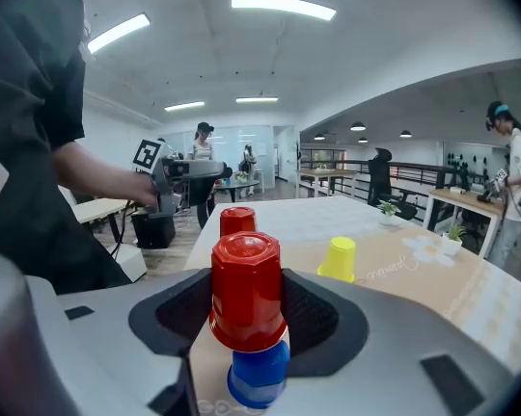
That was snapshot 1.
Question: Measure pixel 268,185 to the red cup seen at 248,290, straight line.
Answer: 5.33 m

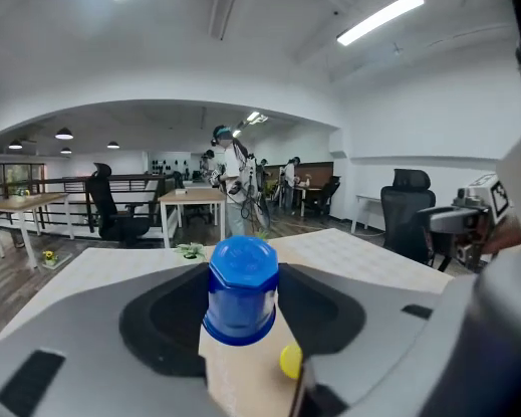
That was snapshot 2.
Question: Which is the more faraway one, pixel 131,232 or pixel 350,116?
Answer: pixel 350,116

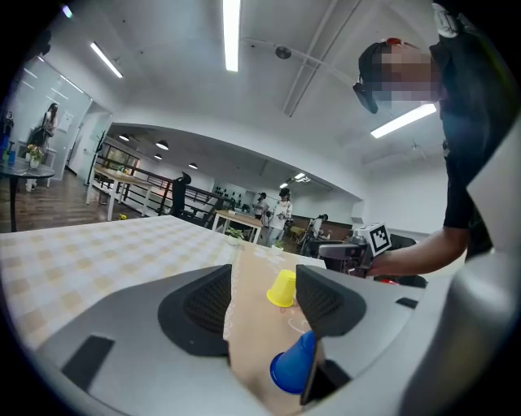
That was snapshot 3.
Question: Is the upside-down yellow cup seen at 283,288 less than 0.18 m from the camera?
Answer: no

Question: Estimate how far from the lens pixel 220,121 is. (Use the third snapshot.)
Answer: 2.39 m

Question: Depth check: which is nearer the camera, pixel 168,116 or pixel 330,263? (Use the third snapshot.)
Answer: pixel 330,263

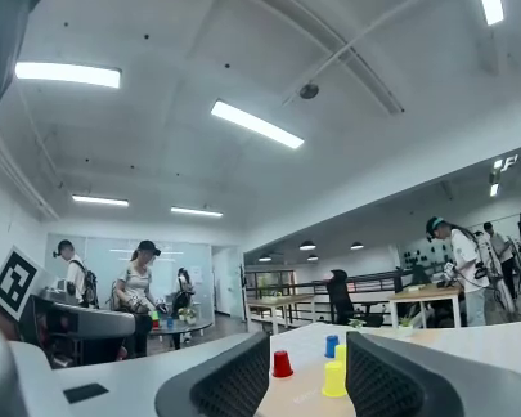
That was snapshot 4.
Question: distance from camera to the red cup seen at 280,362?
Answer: 0.51 m

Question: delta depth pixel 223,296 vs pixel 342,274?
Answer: 3.54 m

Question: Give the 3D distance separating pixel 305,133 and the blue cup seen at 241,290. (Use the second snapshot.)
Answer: 4.84 m

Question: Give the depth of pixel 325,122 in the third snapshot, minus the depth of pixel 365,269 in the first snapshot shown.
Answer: 2.15 m

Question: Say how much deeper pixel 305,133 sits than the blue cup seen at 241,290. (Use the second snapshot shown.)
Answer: 4.05 m

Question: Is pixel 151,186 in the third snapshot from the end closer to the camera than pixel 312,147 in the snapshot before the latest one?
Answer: yes

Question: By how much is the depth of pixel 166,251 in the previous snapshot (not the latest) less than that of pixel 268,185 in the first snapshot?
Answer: 5.02 m

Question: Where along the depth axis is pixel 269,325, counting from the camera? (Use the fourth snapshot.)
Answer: 4.20 m

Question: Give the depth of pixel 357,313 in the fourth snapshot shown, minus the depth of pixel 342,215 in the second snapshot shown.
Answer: -1.41 m

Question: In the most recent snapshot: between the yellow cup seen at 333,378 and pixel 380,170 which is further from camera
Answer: pixel 380,170

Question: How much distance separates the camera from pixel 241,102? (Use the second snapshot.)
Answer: 2.03 m

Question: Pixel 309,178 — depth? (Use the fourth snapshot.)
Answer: 4.09 m

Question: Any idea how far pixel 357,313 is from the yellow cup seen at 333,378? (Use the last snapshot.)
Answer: 2.06 m

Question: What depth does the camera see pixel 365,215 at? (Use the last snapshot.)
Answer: 5.06 m

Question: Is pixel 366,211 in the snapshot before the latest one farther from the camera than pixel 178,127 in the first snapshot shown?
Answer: no

